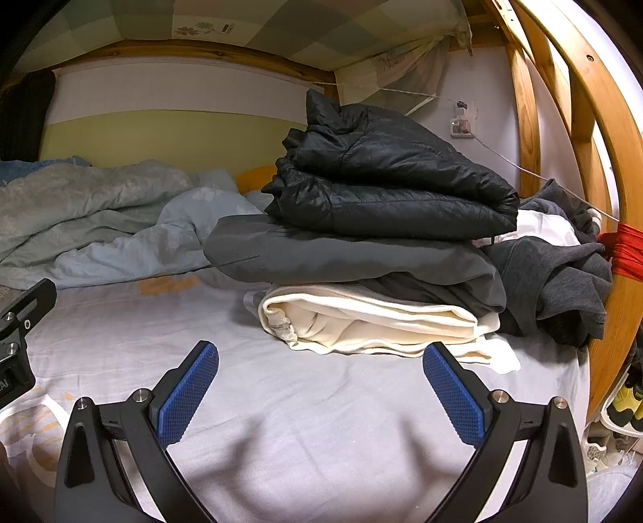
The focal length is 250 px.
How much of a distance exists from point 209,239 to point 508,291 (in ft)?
1.16

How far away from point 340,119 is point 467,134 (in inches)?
29.65

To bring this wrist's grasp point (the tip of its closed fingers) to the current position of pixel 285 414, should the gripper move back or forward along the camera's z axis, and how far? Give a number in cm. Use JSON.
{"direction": "forward", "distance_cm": 3.4}

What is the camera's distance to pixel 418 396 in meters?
0.18

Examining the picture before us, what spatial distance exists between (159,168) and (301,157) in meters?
0.68

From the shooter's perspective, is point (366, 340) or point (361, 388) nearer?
point (361, 388)

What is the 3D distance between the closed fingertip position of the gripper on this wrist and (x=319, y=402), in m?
0.08

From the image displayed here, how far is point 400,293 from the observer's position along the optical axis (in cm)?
24.7

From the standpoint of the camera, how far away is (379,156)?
8.11 inches

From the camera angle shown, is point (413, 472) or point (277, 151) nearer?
point (413, 472)

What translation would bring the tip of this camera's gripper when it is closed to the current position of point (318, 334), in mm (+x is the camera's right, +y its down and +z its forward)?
(-4, 32, 138)

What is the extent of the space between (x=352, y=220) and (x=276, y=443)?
0.19 metres

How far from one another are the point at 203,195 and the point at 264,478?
0.64 m

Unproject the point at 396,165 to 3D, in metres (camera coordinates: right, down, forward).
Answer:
(0.070, -0.097, 0.204)

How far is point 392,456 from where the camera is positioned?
12.4cm

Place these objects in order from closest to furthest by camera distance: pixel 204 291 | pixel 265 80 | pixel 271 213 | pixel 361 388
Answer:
pixel 361 388
pixel 271 213
pixel 204 291
pixel 265 80

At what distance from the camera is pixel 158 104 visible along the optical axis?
721 millimetres

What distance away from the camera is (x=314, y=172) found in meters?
0.22

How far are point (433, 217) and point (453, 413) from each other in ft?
0.58

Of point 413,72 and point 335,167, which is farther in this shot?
point 413,72

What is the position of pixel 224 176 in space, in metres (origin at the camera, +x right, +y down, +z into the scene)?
(-0.334, -0.330, 0.771)

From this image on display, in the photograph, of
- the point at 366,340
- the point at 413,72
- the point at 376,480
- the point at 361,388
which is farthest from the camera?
the point at 413,72

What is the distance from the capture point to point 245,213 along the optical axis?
1.954 feet

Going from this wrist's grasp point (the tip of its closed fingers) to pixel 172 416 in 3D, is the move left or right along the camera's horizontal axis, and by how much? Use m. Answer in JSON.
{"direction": "left", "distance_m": 0.050}

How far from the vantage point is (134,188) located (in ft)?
1.74

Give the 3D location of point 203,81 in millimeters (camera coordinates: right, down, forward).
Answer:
(-536, -875, 797)

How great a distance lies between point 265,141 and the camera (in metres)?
1.07
